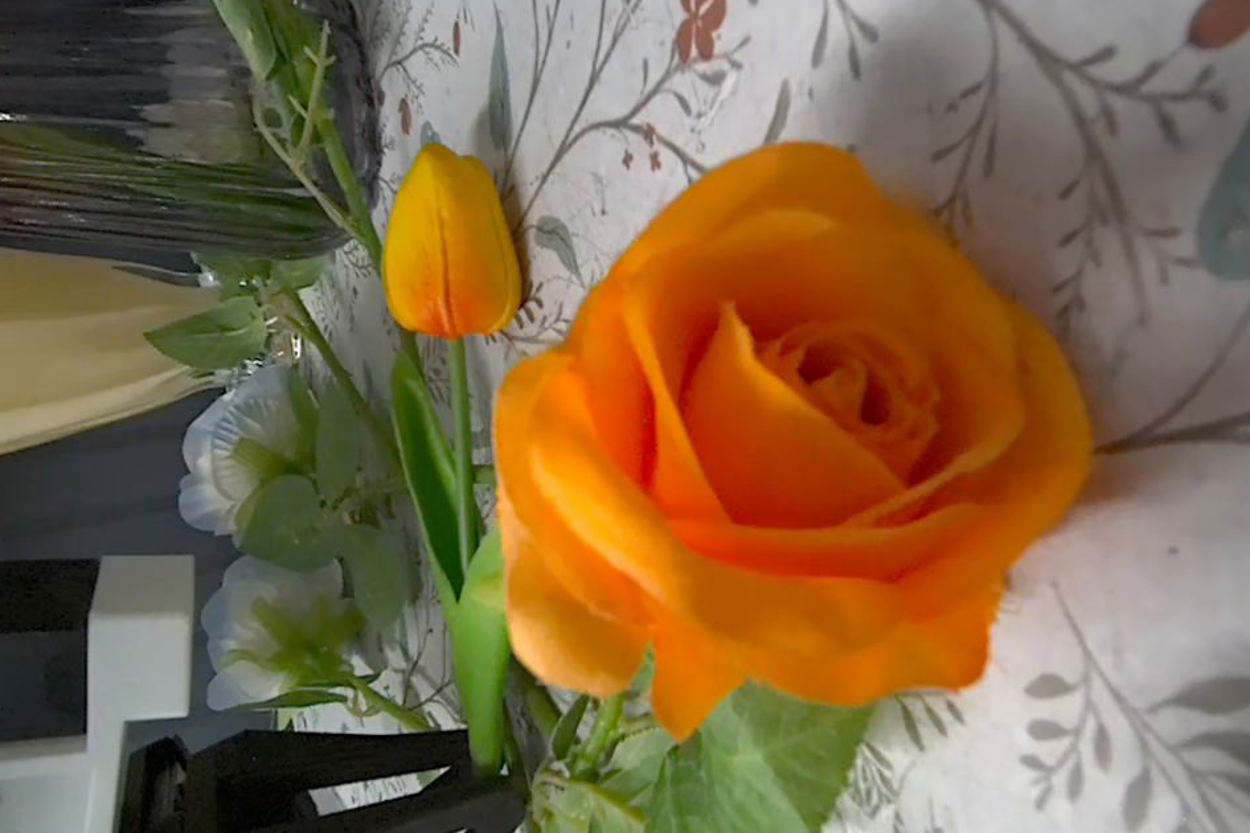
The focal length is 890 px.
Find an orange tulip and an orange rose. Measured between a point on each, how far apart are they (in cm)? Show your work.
Orange tulip: pixel (450, 262), depth ≈ 22.2 cm
Orange rose: pixel (791, 434), depth ≈ 9.7 cm
Gap across the image ≈ 8.7 cm
Depth gap = 22.2 - 9.7 = 12.5 cm
Straight-line distance = √(gap across the image² + depth gap²) = √(8.7² + 12.5²) = 15.2 cm
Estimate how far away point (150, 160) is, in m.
0.309
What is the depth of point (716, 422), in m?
0.099
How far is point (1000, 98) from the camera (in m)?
0.115
